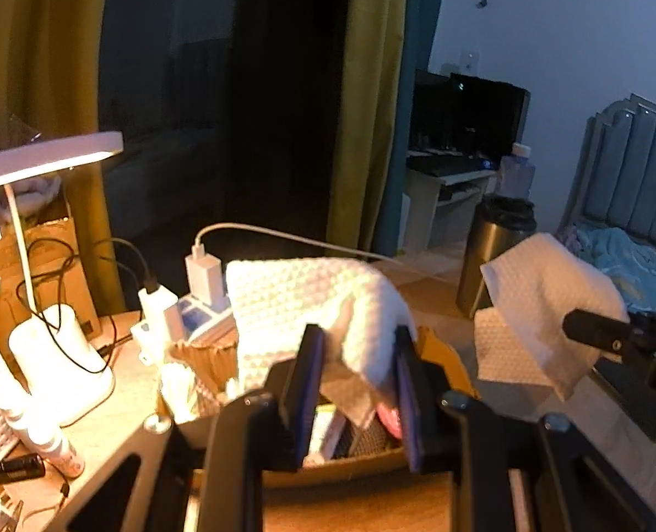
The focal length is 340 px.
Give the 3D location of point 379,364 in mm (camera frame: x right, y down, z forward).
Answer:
(16, 32, 104)

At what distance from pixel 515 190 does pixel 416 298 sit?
0.807ft

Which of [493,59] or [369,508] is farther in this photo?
[493,59]

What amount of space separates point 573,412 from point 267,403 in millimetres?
394

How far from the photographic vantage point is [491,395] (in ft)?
1.081

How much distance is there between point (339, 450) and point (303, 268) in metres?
0.177

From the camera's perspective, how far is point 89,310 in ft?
1.110

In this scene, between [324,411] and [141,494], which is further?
[324,411]

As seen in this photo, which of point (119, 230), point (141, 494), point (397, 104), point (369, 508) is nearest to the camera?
point (141, 494)

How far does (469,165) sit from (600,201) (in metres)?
1.023

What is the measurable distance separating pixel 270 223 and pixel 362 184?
11.54 inches

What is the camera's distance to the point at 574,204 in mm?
1619

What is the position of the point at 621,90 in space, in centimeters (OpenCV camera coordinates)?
(169.5, -101.9, 119.6)

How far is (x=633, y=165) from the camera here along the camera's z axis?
50.89 inches

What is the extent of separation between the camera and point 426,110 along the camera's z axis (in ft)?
4.675

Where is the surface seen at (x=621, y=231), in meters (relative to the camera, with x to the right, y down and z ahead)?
(1.551, -0.164, 1.280)

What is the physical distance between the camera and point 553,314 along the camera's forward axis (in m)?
0.168

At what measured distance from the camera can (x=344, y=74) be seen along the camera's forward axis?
2.562ft

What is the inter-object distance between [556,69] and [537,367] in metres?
2.085

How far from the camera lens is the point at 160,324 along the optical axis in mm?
314

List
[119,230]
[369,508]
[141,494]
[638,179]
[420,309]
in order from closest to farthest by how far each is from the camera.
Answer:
[141,494] < [369,508] < [420,309] < [119,230] < [638,179]

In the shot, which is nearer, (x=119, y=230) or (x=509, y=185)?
(x=509, y=185)

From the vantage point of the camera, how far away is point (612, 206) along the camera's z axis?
1.467 meters
